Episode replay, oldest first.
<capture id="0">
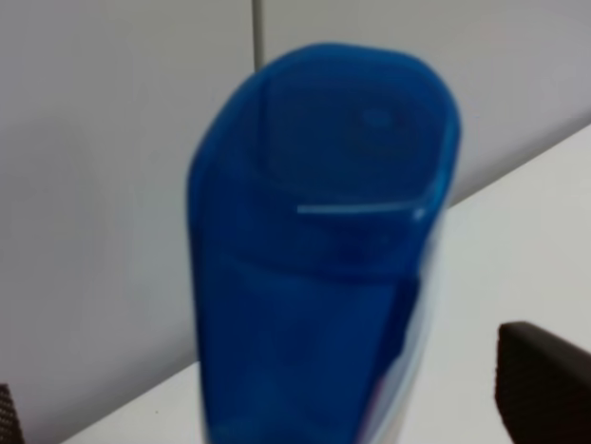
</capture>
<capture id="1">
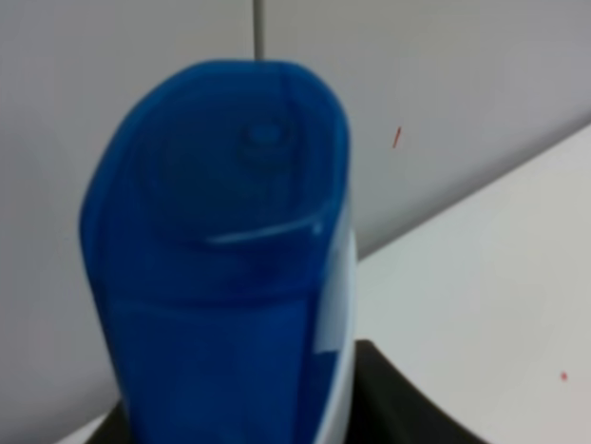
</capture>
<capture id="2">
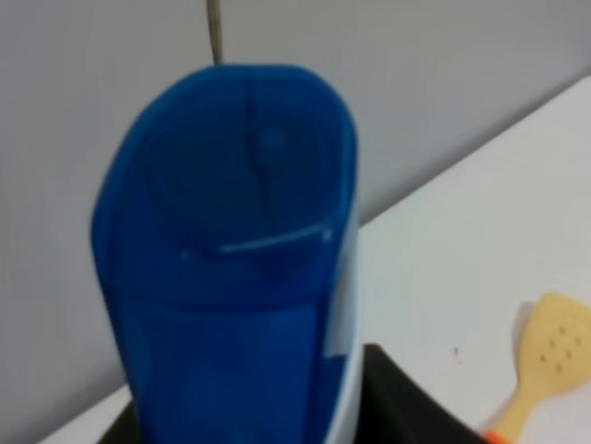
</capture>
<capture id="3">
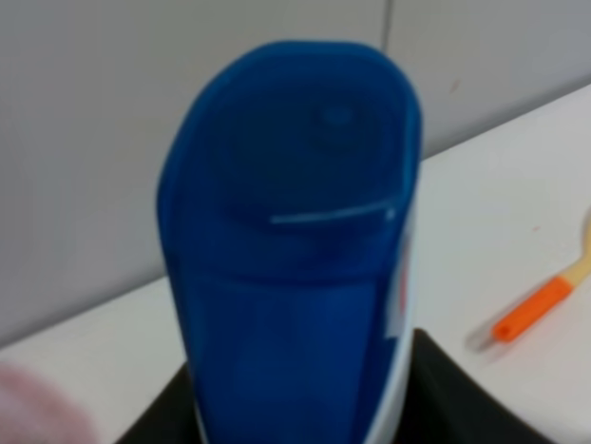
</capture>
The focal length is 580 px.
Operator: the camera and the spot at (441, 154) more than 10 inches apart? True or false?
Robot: true
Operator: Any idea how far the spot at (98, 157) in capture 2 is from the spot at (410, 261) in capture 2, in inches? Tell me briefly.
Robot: Roughly 7.9 inches in a straight line.
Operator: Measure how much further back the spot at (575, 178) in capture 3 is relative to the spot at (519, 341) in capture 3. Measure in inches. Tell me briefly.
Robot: About 4.0 inches further away.
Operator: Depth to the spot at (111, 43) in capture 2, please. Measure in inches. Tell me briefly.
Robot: The camera is 8.3 inches from the spot at (111, 43) in capture 2.
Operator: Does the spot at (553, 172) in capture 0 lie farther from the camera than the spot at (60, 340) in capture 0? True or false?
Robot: true
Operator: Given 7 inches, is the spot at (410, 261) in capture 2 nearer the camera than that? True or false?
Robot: false
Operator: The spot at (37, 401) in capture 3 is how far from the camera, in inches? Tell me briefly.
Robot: 13.7 inches or so.
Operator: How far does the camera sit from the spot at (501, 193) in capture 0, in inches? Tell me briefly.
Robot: Approximately 12.5 inches.
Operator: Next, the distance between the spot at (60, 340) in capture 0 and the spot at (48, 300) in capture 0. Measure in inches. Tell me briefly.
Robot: Straight line: 0.8 inches.
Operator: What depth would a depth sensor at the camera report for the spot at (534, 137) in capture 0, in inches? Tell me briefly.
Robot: Depth: 13.6 inches.
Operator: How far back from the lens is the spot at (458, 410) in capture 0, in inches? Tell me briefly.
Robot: Roughly 8.7 inches.
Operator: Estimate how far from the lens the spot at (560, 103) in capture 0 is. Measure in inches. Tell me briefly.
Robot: The spot at (560, 103) in capture 0 sits about 13.5 inches away.
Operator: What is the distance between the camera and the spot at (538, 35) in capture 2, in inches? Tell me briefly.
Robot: That's 15.5 inches.
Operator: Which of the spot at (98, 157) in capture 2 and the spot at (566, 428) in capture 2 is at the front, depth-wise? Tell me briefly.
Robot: The nearer one is the spot at (98, 157) in capture 2.
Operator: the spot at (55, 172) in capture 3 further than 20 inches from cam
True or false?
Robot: false
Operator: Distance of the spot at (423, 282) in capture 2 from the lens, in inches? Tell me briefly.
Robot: That's 13.8 inches.
